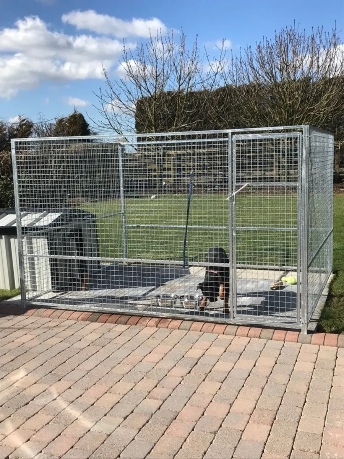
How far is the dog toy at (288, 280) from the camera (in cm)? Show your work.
Endpoints: (281, 280), (296, 280)
Real size ≈ 21.0 cm
Size in the image = 296 - 281 = 15 px
Focal length ≈ 440 px
Depth = focal length * real size / size in the image = 440 * 21.0 / 15 = 616.0 cm
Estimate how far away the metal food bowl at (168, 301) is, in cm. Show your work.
Endpoints: (155, 298), (178, 298)
Real size ≈ 26.0 cm
Size in the image = 178 - 155 = 23 px
Depth = focal length * real size / size in the image = 440 * 26.0 / 23 = 497.4 cm
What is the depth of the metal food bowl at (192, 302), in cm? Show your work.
Endpoints: (179, 299), (202, 299)
Real size ≈ 25.3 cm
Size in the image = 202 - 179 = 23 px
Depth = focal length * real size / size in the image = 440 * 25.3 / 23 = 484.0 cm
